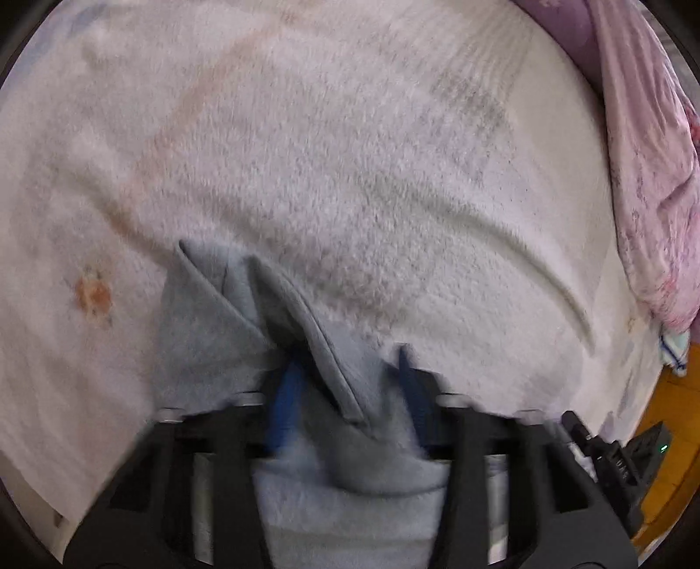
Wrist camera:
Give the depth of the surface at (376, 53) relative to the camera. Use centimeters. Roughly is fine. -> That's 11 centimeters.
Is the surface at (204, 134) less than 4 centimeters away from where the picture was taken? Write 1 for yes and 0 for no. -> 0
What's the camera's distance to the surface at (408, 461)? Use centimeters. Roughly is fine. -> Close to 13 centimeters.
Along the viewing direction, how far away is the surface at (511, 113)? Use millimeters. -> Roughly 139 millimeters.
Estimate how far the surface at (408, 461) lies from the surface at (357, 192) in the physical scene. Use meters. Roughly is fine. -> approx 0.15 meters
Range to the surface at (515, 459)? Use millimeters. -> It's roughly 55 millimeters from the lens.
